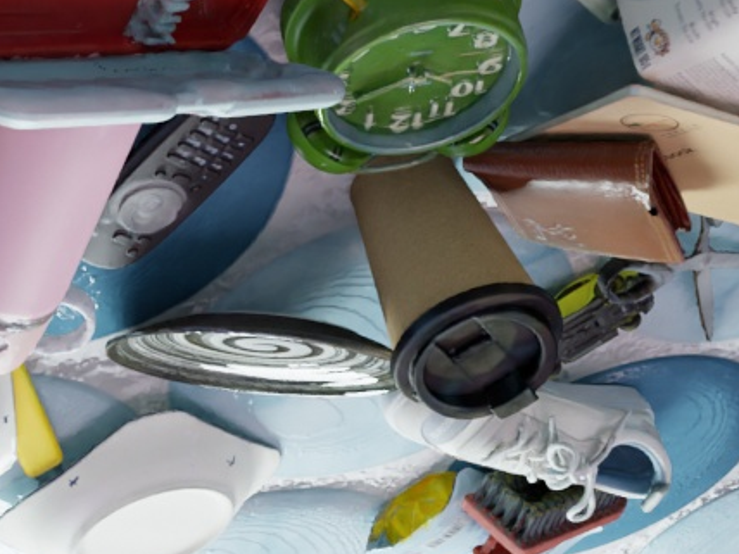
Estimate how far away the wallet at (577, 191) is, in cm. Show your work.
Edges: (464, 168), (680, 193)
Physical span across the line of sight ≈ 11.7 cm
Apparent span = √((680 - 464)² + (193 - 168)²) = 217 px
Focal length ≈ 1580 px
Distance from the camera = focal length × physical span / apparent span = 1580 × 11.7 / 217 = 85.2 cm
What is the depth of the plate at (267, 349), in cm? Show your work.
Edges: (106, 342), (391, 362)
Physical span across the line of sight ≈ 16.2 cm
Apparent span = √((391 - 106)² + (362 - 342)²) = 286 px
Distance from the camera = focal length × physical span / apparent span = 1580 × 16.2 / 286 = 89.5 cm
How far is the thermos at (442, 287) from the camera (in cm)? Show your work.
Edges: (432, 158), (493, 415)
Physical span across the line of sight ≈ 14.0 cm
Apparent span = √((493 - 432)² + (415 - 158)²) = 264 px
Distance from the camera = focal length × physical span / apparent span = 1580 × 14.0 / 264 = 83.8 cm
